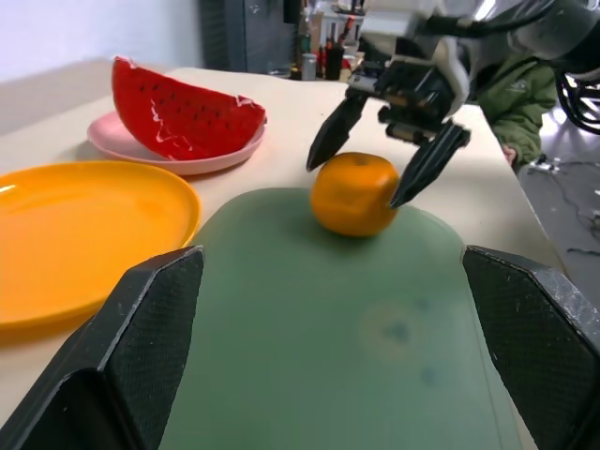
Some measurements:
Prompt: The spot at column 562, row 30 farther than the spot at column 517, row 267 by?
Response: 195 mm

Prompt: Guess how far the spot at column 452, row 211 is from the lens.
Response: 341 mm

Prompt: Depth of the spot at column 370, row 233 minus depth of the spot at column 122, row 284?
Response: 213 mm

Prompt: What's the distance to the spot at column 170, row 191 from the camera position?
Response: 325 mm

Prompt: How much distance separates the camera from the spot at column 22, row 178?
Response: 308 mm

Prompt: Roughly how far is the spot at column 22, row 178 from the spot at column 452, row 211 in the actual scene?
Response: 378 mm

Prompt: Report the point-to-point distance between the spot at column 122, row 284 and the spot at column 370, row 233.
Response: 231 mm

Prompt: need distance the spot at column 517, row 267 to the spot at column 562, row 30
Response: 290 mm

